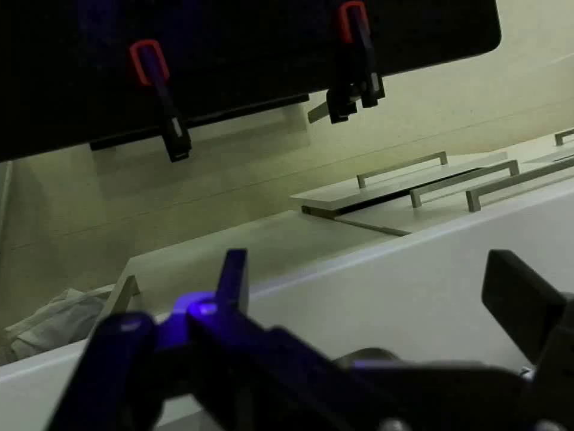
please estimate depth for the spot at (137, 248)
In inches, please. 47.4 in.
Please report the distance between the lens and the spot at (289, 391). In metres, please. 0.081 m.
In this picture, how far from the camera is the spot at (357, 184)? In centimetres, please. 112.1 cm.
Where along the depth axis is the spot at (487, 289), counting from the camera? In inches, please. 6.3 in.
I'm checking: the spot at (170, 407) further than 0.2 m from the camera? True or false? True.
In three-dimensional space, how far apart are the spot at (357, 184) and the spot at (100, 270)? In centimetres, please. 72.6 cm.
